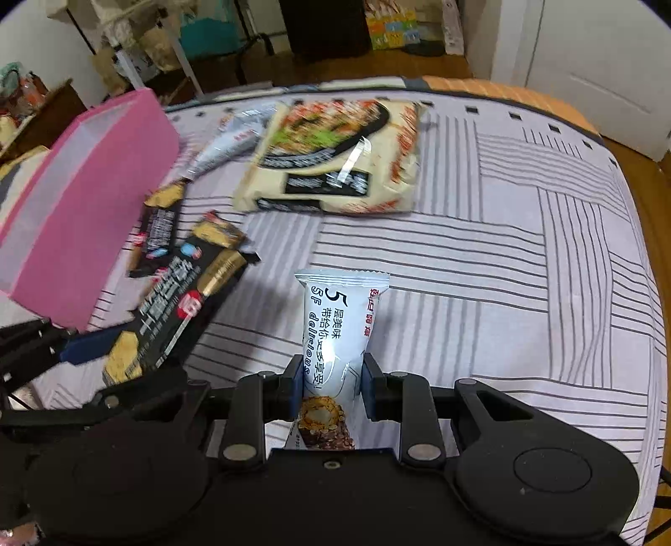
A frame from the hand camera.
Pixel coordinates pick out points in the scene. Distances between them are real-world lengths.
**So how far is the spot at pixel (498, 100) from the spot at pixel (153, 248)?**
43.0 centimetres.

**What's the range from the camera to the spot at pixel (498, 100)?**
29.5 centimetres.

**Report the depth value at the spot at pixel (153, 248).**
27.0 centimetres.

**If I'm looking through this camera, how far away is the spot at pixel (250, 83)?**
118.7 centimetres.

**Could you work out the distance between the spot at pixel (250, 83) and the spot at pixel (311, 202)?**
133.7 centimetres.

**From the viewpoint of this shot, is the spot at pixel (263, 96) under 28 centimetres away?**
No.

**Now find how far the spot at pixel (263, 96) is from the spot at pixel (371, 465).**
47.3 centimetres.

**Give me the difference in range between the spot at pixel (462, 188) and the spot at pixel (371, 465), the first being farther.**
19.3 centimetres.

